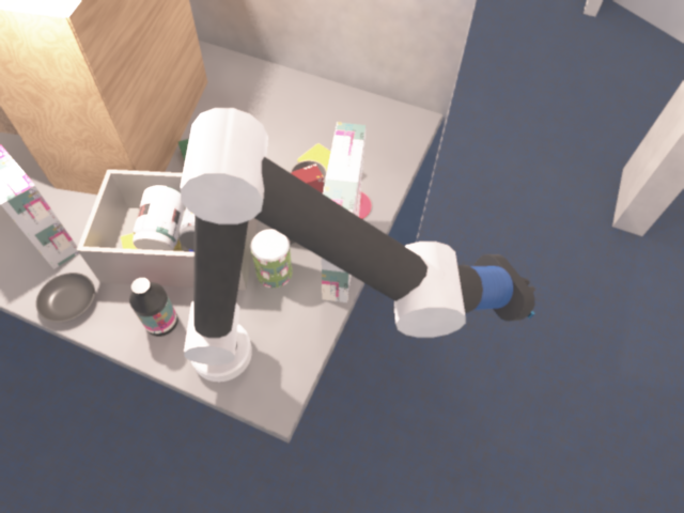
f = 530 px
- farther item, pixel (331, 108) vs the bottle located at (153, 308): pixel (331, 108)
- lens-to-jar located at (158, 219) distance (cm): 103
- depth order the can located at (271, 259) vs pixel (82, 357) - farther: pixel (82, 357)
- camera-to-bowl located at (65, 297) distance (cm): 106
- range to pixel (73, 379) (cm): 193
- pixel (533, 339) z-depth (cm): 206
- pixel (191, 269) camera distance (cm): 103
